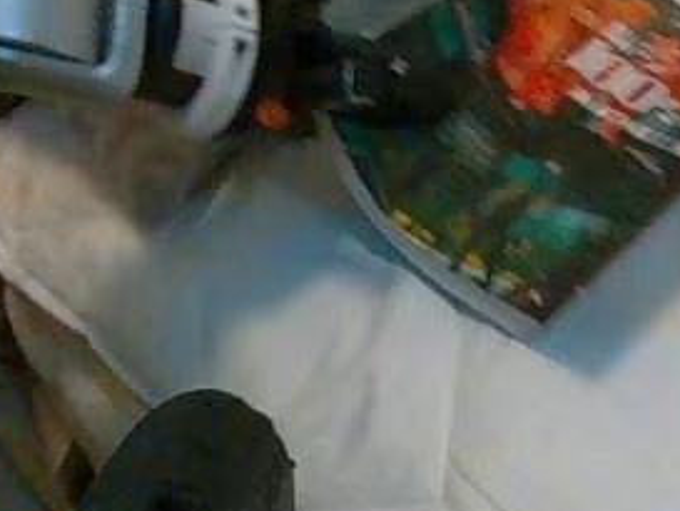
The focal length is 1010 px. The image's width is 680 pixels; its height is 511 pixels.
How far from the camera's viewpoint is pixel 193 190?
0.465 m

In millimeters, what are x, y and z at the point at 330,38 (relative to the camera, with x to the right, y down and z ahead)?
(-2, -75, 372)

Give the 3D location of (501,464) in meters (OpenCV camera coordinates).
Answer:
(0.058, 0.075, 0.355)

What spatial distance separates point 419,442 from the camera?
374 mm

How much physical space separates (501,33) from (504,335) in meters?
0.150

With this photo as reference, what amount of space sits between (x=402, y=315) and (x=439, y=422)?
0.160ft

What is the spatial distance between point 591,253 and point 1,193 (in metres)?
0.293

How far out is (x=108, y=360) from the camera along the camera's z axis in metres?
0.483

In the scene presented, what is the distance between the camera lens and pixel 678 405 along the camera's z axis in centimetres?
34.4

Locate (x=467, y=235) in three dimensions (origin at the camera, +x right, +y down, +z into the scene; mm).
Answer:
(50, -7, 402)

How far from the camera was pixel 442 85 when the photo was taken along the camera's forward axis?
438 millimetres

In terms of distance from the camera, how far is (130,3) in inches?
12.87

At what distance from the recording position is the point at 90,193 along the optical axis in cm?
48.7

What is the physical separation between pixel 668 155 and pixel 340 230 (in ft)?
0.451

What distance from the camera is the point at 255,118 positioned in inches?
14.80

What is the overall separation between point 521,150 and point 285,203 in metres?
0.104

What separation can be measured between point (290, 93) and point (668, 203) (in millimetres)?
146

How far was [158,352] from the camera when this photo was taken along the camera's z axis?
455mm
